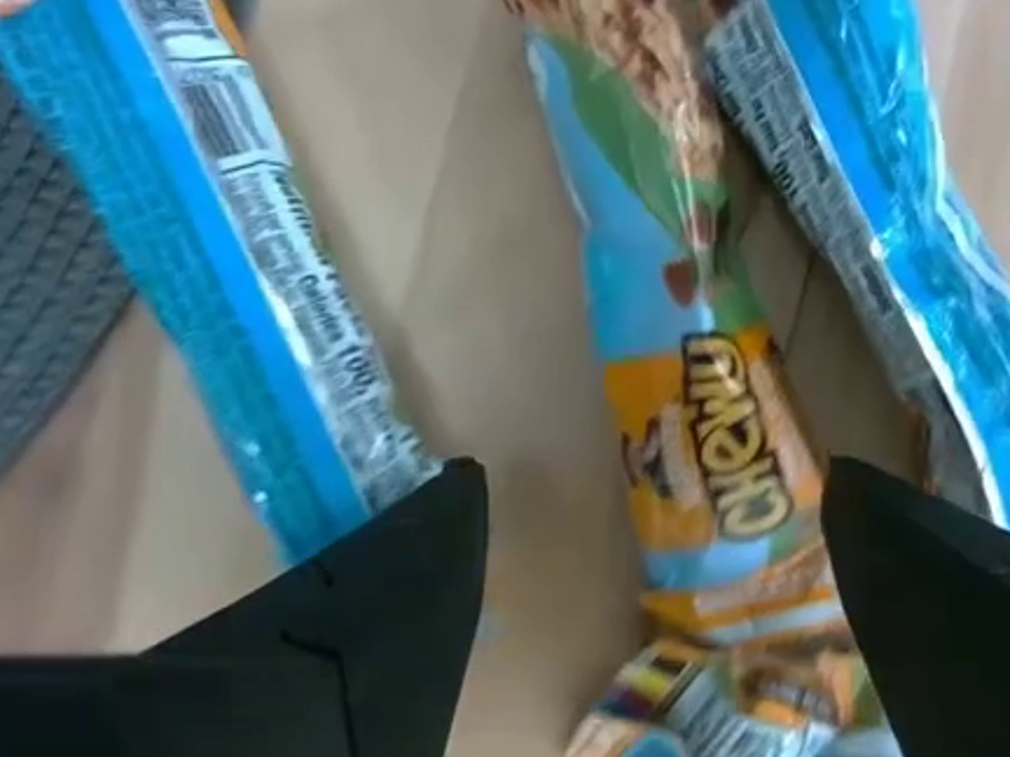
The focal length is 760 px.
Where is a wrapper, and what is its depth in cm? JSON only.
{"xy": [108, 33], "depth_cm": 11.2}
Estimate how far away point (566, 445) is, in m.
0.132
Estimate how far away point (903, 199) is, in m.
0.112
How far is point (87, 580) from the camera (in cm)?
12.4
